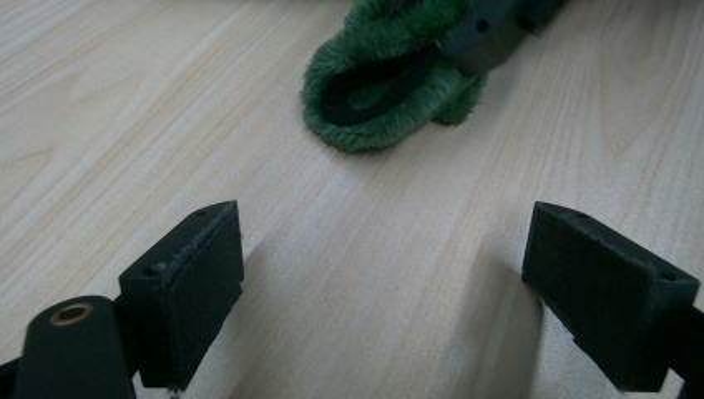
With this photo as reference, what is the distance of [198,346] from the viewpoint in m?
0.066

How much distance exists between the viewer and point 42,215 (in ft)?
0.366

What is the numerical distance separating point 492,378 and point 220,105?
0.405ft

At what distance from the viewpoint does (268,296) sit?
10.0 cm

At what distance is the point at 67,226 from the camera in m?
0.110

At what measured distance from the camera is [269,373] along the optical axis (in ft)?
0.300

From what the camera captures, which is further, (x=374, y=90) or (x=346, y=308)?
(x=374, y=90)

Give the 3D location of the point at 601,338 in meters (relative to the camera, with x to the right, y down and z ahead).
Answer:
(0.048, 0.026, 0.068)

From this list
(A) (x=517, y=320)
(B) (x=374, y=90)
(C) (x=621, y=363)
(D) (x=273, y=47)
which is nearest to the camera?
(C) (x=621, y=363)

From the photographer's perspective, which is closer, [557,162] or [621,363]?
[621,363]

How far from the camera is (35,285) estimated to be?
101 mm

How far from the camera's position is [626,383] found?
0.062 meters

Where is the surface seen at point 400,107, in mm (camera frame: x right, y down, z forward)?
(15, -28, 109)

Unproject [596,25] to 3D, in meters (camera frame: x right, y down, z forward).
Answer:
(0.106, -0.075, 0.154)

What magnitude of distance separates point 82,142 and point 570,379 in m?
0.167

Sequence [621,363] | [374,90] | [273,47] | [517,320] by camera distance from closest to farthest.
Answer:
[621,363], [517,320], [374,90], [273,47]

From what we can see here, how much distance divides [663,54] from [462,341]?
0.483 feet

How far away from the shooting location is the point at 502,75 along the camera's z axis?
140 mm

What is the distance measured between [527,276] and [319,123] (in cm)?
7.9

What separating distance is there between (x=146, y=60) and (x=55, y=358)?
0.131m

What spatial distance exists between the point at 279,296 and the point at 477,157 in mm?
78

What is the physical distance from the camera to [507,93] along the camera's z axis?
13.6 cm
